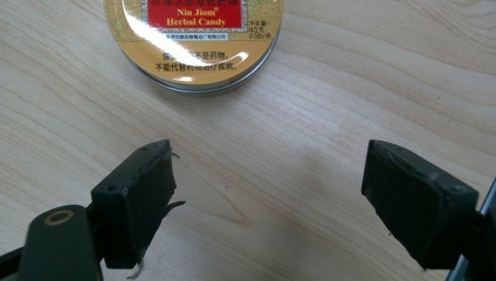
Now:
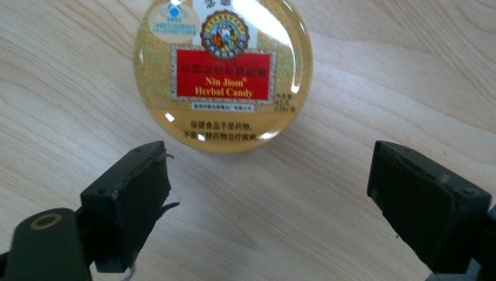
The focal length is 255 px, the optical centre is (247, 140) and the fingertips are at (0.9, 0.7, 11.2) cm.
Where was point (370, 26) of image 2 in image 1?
out of view
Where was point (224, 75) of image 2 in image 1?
[195, 6]
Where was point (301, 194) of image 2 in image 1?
[293, 154]
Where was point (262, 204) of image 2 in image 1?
[251, 168]
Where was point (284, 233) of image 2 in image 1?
[281, 203]
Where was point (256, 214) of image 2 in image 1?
[246, 181]
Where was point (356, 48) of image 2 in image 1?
out of view
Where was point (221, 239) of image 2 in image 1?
[207, 216]
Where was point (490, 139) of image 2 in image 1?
[481, 80]
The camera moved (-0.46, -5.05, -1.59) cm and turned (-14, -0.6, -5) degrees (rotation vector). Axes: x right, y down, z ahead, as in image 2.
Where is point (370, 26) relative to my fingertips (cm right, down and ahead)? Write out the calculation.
Same point in image 1: out of view, so can't triangulate
Depth ≈ 12.0 cm
Right of the camera = (x - centre x) · depth / focal length = (370 - 247) · 12.0 / 255 = 5.8 cm
Down from the camera = (y - centre y) · depth / focal length = (26 - 140) · 12.0 / 255 = -5.4 cm
Offset = (right, down, depth) - fingertips = (5.8, -5.4, 12.0) - (0.9, 0.7, 11.2) = (4.9, -6.1, 0.8) cm
Between the fingers? no
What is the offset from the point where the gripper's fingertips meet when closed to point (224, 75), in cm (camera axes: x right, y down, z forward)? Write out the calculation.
Same point in image 1: (195, 6)
Lens distortion: small
Corrected for the turn = (195, 6) rotated by (14, 0.6, 5) degrees = (205, -92)
Parallax in y = -92 - 75 = -167 px
Pixels from centre = -92 - 140 = -232 px
Depth = (focal length · move down - pixels from centre · move ahead) / parallax = (255 · (-5.05) - (-232) · (-1.59)) / (-167) = (-1287.75 - 368.88) / (-167) = -1656.63 / (-167) = 9.9 cm
Right of the camera = (x - centre x) · depth / focal length = (224 - 247) · 9.9 / 255 = -0.9 cm
Down from the camera = (y - centre y) · depth / focal length = (75 - 140) · 9.9 / 255 = -2.5 cm
Offset = (right, down, depth) - fingertips = (-0.9, -2.5, 9.9) - (0.9, 0.7, 11.2) = (-1.8, -3.2, -1.3) cm
Between the fingers? no
